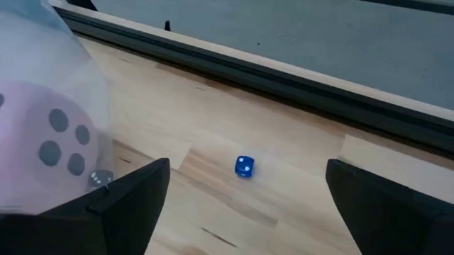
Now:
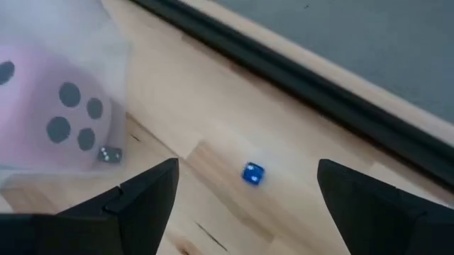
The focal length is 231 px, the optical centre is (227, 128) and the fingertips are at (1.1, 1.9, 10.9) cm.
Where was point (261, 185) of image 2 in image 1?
[254, 175]
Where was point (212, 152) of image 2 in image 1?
[202, 157]
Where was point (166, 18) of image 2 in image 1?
[141, 51]
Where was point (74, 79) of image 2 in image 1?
[62, 106]
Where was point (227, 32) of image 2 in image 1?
[199, 52]
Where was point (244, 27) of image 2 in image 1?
[214, 48]
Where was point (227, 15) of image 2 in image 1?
[197, 42]
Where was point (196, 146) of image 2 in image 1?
[185, 156]
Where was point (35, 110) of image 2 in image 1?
[27, 134]
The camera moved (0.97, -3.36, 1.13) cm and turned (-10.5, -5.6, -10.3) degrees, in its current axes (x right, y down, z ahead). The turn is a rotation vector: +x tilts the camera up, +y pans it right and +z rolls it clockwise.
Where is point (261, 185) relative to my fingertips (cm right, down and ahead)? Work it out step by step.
Match in image 1: (254, 175)
Lens distortion: small
Without the rotation = (254, 175) rotated by (10.5, 5.6, 10.3) degrees = (271, 139)
Shift in y = 139 - 185 = -46 px
Pixels from centre = 139 - 128 = 11 px
Depth = (focal length * move down - pixels from centre * move ahead) / shift = (231 * (-3.36) - 11 * 1.13) / (-46) = (-776.16 - 12.43) / (-46) = -788.59 / (-46) = 17.1 cm
Right of the camera = (x - centre x) * depth / focal length = (261 - 227) * 17.1 / 231 = 2.5 cm
Down from the camera = (y - centre y) * depth / focal length = (185 - 128) * 17.1 / 231 = 4.2 cm
From the fingertips = (right, down, depth) - fingertips = (2.5, 4.2, 17.1) - (1.1, 1.9, 10.9) = (1.4, 2.3, 6.2) cm
Between the fingers? no
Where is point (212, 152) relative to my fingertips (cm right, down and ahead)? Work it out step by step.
Match in image 1: (202, 157)
Lens distortion: small
Without the rotation = (202, 157) rotated by (10.5, 5.6, 10.3) degrees = (224, 112)
Shift in y = 112 - 152 = -40 px
Pixels from centre = 112 - 128 = -16 px
Depth = (focal length * move down - pixels from centre * move ahead) / shift = (231 * (-3.36) - (-16) * 1.13) / (-40) = (-776.16 - (-18.08)) / (-40) = -758.08 / (-40) = 19.0 cm
Right of the camera = (x - centre x) * depth / focal length = (212 - 227) * 19.0 / 231 = -1.2 cm
Down from the camera = (y - centre y) * depth / focal length = (152 - 128) * 19.0 / 231 = 2.0 cm
From the fingertips = (right, down, depth) - fingertips = (-1.2, 2.0, 19.0) - (1.1, 1.9, 10.9) = (-2.3, 0.1, 8.1) cm
Between the fingers? no
